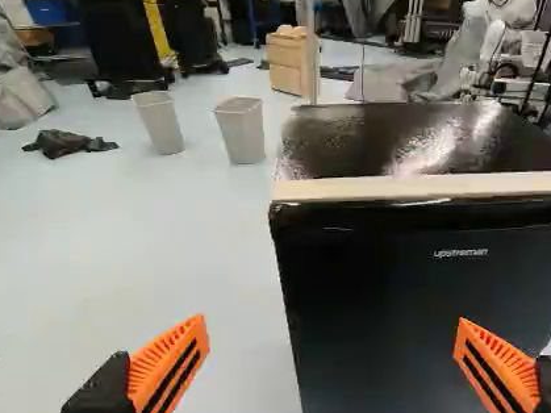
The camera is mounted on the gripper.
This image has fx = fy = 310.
(1) how far between the fridge at pixel (426, 308) and the point at (224, 157)
Round it. Answer in a sentence.
Solution: The distance is about 2.2 metres.
(2) Estimate depth: the fridge at pixel (426, 308). Round it. Tell me briefly.
Solution: Maybe 0.4 metres.
(3) Give the depth of the point at (188, 255) relative to the camera. Round it. Tell me briefly.
Solution: About 1.6 metres from the camera.
(4) The point at (455, 83) and the point at (128, 90): which one is nearer to the camera? Answer in a sentence.
Solution: Pretty sure it's the point at (455, 83).
(5) At what distance from the camera does the point at (29, 243) appear? Round it. Tell me briefly.
Solution: 1.8 metres or so.
(6) Let me know the depth of the point at (280, 76). Round it. Answer in a sentence.
Solution: The depth is 3.7 metres.
(7) Please report the distance between the lens and the point at (224, 157). Round it. Tell me briefly.
Solution: About 2.5 metres.
(8) Along the viewing direction, how far away is the point at (238, 0)? Round it. Tell me briefly.
Solution: Looks like 6.6 metres.
